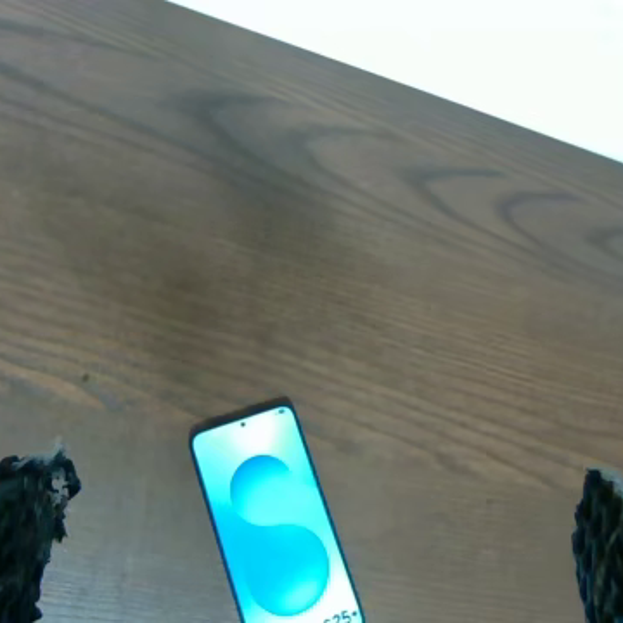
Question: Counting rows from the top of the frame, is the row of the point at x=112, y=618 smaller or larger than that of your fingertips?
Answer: The row number is larger for the point at x=112, y=618.

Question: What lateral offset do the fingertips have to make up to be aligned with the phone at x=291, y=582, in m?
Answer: My estimate is 0.021 m to the left.

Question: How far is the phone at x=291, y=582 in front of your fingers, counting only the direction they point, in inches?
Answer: About 6.9 in, forward only.

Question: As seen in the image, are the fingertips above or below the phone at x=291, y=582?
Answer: The fingertips appear above the phone at x=291, y=582 in the image.

